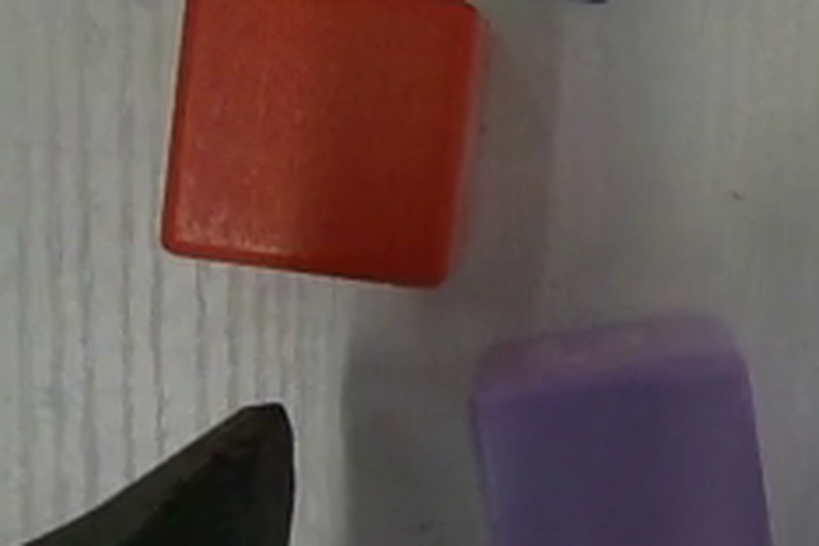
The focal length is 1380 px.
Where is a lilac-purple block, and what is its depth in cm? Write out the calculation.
Pixel: (624, 481)
Edge pixels: (488, 502), (762, 463)
Apparent span = sqrt((762 - 488)^2 + (502 - 463)^2) = 277 px
Physical span: about 2.8 cm
Depth = focal length * physical span / apparent span = 1380 * 2.8 / 277 = 13.9 cm
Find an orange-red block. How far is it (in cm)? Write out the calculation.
Pixel: (327, 96)
Edge pixels: (176, 109), (471, 147)
Apparent span = sqrt((471 - 176)^2 + (147 - 109)^2) = 297 px
Physical span: about 2.9 cm
Depth = focal length * physical span / apparent span = 1380 * 2.9 / 297 = 13.5 cm
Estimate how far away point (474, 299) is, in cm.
16.4
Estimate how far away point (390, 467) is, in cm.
16.6
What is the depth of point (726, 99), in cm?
16.2
